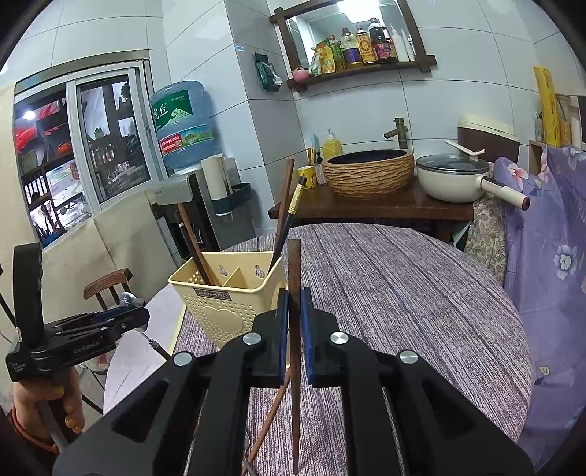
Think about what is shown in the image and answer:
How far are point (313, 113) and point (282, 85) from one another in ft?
0.756

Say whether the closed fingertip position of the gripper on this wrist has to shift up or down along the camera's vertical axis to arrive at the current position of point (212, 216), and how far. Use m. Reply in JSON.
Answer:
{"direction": "up", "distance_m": 0.123}

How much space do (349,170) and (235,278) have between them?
0.592 m

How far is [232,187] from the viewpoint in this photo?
0.964 m

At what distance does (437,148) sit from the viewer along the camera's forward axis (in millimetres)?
867

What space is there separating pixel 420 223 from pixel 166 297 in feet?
2.656

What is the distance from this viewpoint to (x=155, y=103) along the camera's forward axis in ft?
2.298

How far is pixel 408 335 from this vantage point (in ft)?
0.894

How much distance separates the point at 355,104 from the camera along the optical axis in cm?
96.1

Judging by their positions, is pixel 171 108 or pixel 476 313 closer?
pixel 476 313

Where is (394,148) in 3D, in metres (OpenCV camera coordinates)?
(0.504, -0.439, 0.979)

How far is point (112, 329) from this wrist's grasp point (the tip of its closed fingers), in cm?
16.4

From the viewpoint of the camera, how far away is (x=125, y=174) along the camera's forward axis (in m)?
0.862

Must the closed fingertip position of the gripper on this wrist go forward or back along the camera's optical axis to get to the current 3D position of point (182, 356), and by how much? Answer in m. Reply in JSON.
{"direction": "back", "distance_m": 0.063}

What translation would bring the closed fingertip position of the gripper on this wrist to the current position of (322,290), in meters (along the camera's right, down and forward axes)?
(0.054, 0.063, 0.282)

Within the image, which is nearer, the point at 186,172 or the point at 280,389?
the point at 280,389

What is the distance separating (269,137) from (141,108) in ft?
2.348

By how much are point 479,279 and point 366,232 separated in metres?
0.324

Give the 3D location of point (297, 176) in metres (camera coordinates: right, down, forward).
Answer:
(0.025, -0.312, 1.137)

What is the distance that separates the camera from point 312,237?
0.616 m

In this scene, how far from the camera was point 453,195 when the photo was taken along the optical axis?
22.33 inches

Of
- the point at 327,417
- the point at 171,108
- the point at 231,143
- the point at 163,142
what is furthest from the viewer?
the point at 231,143

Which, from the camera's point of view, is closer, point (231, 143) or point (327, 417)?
point (327, 417)

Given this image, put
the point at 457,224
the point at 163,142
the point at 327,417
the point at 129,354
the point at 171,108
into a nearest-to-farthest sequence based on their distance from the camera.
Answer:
the point at 327,417, the point at 129,354, the point at 457,224, the point at 171,108, the point at 163,142

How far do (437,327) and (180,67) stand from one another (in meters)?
1.446

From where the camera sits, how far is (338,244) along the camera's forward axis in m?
0.555

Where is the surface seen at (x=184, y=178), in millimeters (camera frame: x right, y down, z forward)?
(-416, -225, 774)
